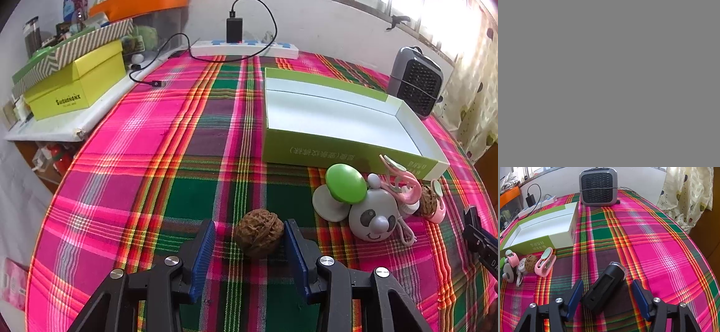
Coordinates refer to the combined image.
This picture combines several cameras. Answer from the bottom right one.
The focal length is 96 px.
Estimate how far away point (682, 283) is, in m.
0.114
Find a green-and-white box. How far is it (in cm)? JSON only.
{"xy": [557, 243], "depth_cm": 15.6}
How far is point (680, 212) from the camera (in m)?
0.492
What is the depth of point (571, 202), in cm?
34.1
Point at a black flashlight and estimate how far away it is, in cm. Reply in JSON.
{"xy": [603, 287], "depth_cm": 10.3}
